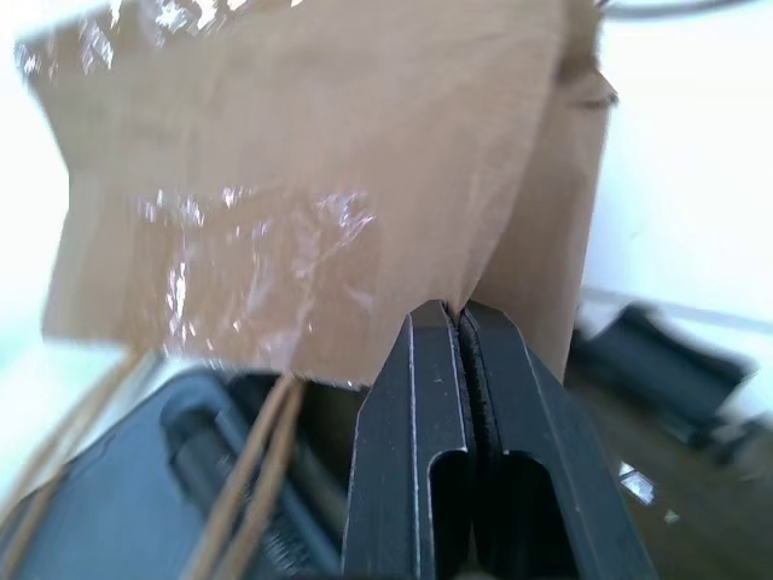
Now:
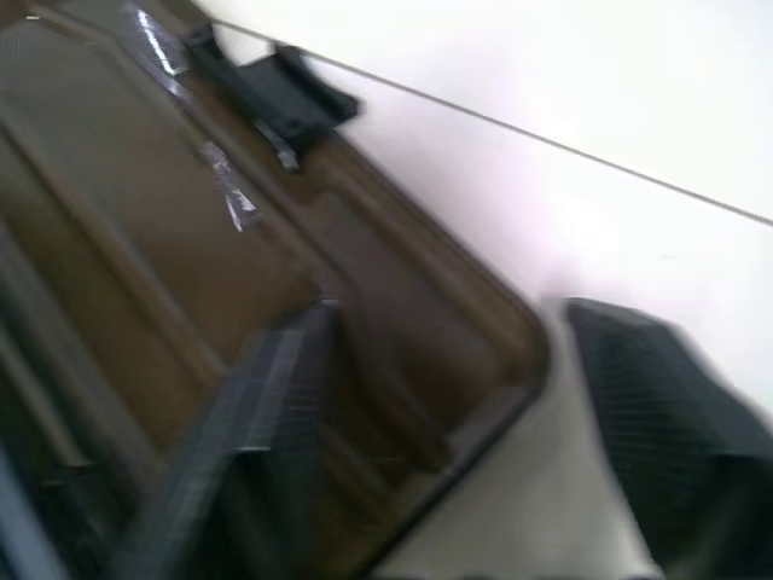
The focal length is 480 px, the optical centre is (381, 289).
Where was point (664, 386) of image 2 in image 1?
on the gripper
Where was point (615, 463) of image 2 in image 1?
on the gripper
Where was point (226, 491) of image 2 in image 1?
on the gripper
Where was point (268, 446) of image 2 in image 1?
on the gripper
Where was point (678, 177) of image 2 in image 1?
out of view
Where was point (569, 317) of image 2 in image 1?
on the gripper
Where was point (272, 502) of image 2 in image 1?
on the gripper
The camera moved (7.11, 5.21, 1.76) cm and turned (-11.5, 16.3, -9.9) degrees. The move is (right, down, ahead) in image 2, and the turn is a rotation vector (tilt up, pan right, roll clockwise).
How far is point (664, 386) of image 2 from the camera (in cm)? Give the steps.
Same point in image 1: it moves with the camera, so can't triangulate
Depth by eye: about 6.8 cm
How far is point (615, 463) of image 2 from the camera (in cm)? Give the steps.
Same point in image 1: it moves with the camera, so can't triangulate
Depth by eye: about 7.8 cm
